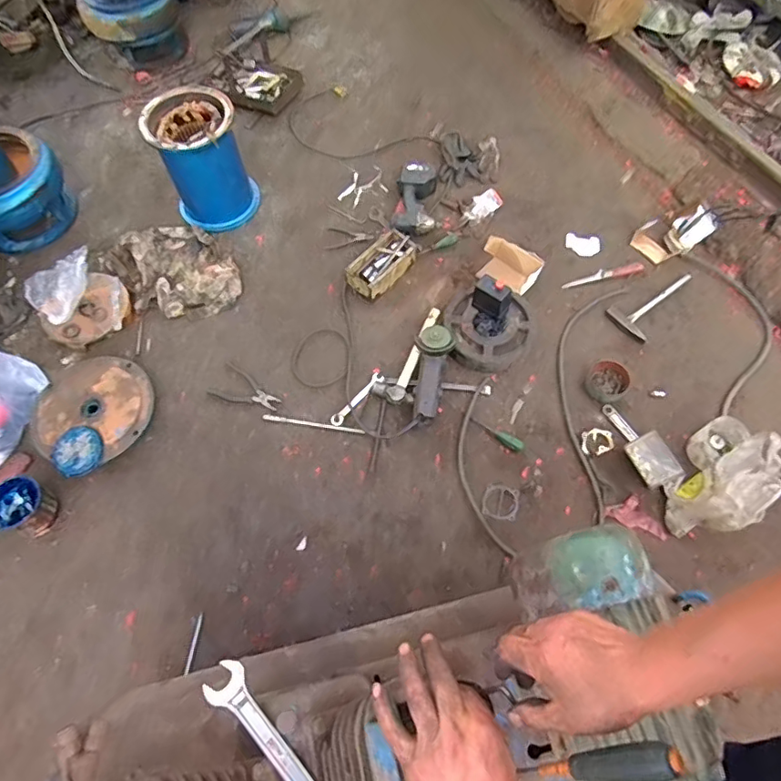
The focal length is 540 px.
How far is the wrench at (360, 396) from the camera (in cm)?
141.6
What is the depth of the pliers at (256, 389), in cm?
143.4
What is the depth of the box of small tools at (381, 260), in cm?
160.3
